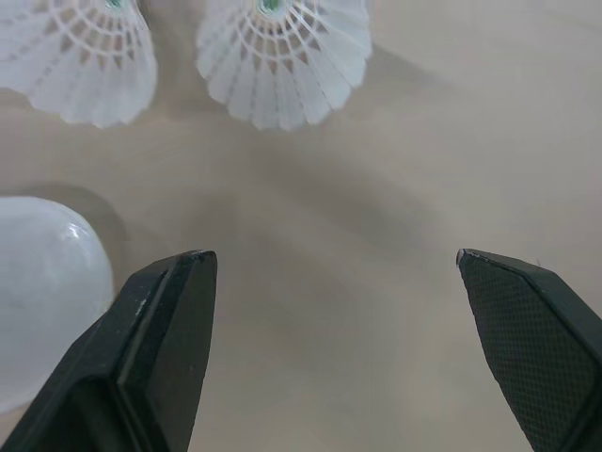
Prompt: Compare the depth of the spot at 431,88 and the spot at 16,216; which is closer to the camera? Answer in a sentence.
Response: The spot at 16,216 is nearer.

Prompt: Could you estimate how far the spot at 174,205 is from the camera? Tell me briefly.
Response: Around 12.2 centimeters.

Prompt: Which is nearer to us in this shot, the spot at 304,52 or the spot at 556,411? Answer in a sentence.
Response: The spot at 556,411 is closer to the camera.

